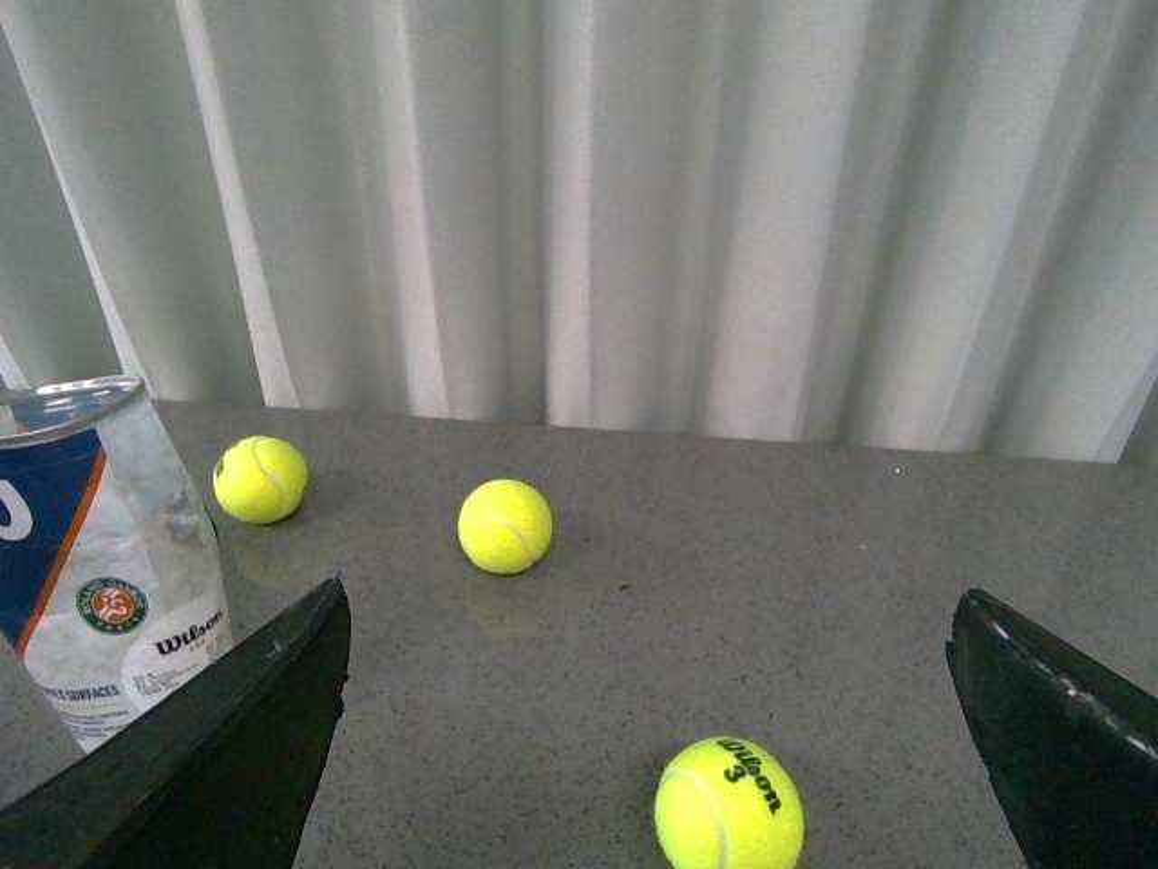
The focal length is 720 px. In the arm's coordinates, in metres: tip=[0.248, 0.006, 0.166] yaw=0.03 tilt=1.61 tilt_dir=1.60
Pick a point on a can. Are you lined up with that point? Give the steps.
Can: pixel (104, 554)
Going straight down, the gripper lands: below the image
Gap right in the image ≈ -0.202 m
Gap up in the image ≈ 0.154 m
Image right, in the arm's axes = (cos(yaw), sin(yaw)) = (cos(0.03), sin(0.03)) = (1.000, 0.030)
Image up, in the arm's axes = (-sin(yaw), cos(yaw)) = (-0.030, 1.000)
Move = gap right · image right + gap up · image up = -0.202 · (1.000, 0.030) + 0.154 · (-0.030, 1.000) = (-0.207, 0.148) m
Goal = tip + move = (0.248, 0.006) + (-0.207, 0.148) = (0.041, 0.154) m
Distance to move = √((-0.207)² + 0.148²) = 0.254 m
Lined up (within 0.02 m)? 0.254 ≥ 0.02, so no
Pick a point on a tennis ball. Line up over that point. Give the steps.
Tennis ball: pixel (730, 804)
Going straight down, the gripper lands: below the image
Gap right in the image ≈ 0.052 m
Gap up in the image ≈ 0.117 m
Image right, in the arm's axes = (cos(yaw), sin(yaw)) = (cos(0.03), sin(0.03)) = (1.000, 0.030)
Image up, in the arm's axes = (-sin(yaw), cos(yaw)) = (-0.030, 1.000)
Move = gap right · image right + gap up · image up = 0.052 · (1.000, 0.030) + 0.117 · (-0.030, 1.000) = (0.048, 0.119) m
Goal = tip + move = (0.248, 0.006) + (0.048, 0.119) = (0.296, 0.125) m
Distance to move = √(0.048² + 0.119²) = 0.128 m
Already lined up (within 0.02 m)? 0.128 ≥ 0.02, so no
